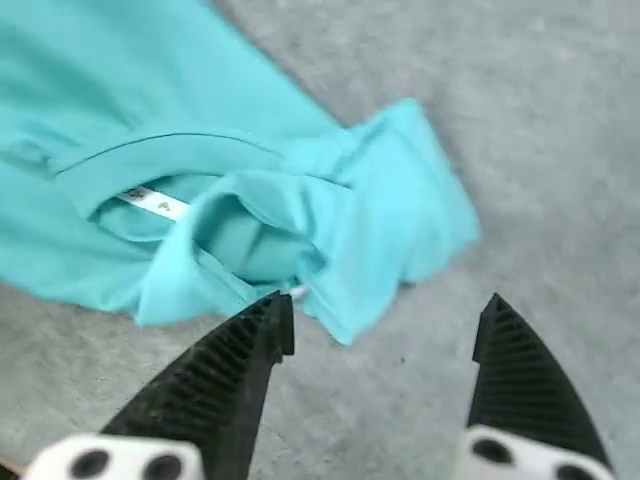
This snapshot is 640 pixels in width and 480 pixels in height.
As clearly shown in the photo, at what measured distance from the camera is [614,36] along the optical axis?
202 mm

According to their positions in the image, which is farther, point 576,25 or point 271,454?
point 271,454

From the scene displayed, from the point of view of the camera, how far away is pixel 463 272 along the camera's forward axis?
24.0 cm

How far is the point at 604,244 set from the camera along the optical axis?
0.237m

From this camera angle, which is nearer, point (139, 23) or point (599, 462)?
point (599, 462)

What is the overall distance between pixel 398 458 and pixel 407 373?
6.2 cm

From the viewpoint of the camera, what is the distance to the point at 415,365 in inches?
10.22

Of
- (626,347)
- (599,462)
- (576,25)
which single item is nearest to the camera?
(599,462)

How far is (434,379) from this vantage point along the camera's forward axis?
0.263m

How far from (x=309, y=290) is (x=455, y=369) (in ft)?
0.334

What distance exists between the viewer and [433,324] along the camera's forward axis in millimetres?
250

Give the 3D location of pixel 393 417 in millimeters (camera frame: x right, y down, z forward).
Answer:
(47, 110, 272)

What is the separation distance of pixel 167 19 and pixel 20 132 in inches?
3.47

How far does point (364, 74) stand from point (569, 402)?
161 millimetres

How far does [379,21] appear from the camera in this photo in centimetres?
20.0

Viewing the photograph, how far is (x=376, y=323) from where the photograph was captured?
0.250 metres

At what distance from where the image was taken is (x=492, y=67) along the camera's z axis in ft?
0.678

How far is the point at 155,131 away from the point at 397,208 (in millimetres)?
122

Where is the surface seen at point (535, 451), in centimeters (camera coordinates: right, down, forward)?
(3.6, 3.5, 7.4)

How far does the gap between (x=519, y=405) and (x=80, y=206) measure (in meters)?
0.209

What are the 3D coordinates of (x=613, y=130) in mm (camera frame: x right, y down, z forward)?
(143, -49, 217)

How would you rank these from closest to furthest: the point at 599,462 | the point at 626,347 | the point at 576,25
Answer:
the point at 599,462 < the point at 576,25 < the point at 626,347

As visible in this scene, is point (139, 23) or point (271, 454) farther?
point (271, 454)
